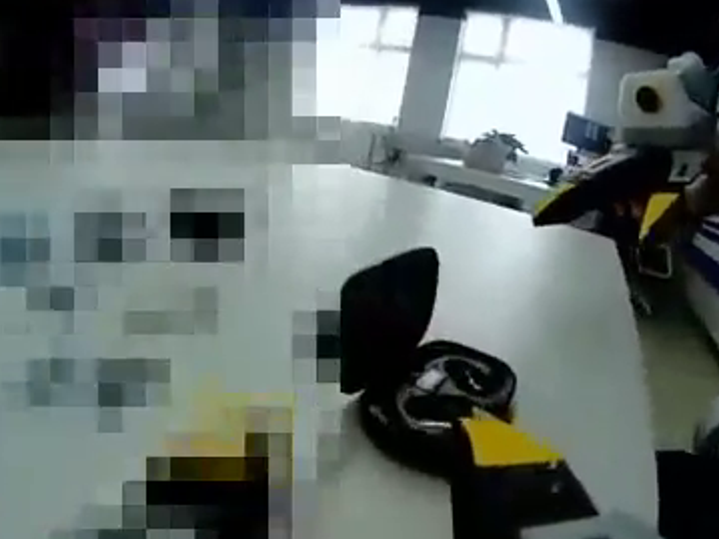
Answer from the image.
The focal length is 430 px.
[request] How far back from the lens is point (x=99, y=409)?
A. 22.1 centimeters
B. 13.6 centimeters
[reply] B.
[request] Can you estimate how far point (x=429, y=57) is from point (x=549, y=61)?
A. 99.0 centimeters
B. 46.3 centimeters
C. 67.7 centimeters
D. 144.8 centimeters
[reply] D.
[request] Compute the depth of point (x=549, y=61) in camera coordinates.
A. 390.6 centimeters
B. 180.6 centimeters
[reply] A.
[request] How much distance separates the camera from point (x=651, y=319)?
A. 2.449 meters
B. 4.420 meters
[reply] A.
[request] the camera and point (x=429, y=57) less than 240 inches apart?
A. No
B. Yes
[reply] B.
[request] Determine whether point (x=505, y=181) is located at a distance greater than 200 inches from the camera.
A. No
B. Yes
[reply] A.
